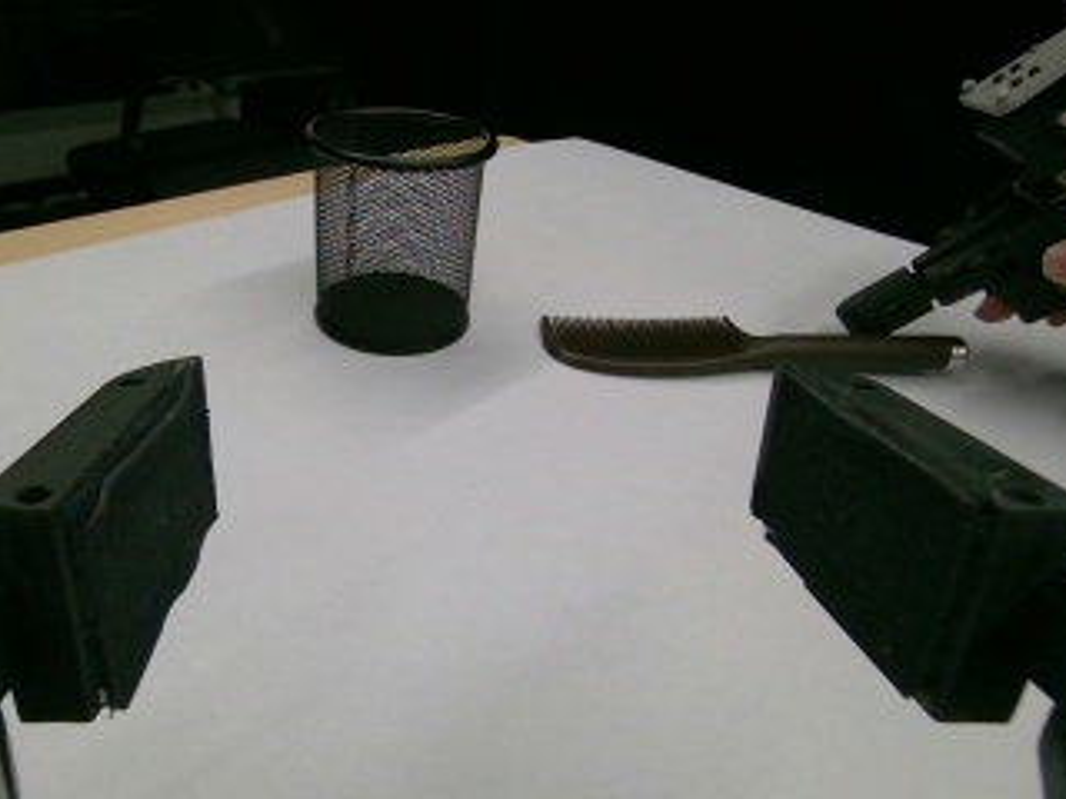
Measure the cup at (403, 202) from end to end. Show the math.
Physical size: about 12.7 cm
Edges: (403, 108), (403, 354)
Size in pixels = 354 - 108 = 246 px
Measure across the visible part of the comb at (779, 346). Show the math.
Physical size: about 22.3 cm
Edges: (547, 346), (967, 346)
Size in pixels = 967 - 547 = 420 px
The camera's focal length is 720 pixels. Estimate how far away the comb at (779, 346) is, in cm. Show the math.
Depth = focal length * physical size / size in pixels = 720 * 22.3 / 420 = 38.2 cm
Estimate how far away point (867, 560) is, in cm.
8.3
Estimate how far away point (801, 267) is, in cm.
49.9
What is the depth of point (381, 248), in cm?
33.0
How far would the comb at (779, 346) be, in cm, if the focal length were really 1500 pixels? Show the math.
Depth = focal length * physical size / size in pixels = 1500 * 22.3 / 420 = 79.6 cm
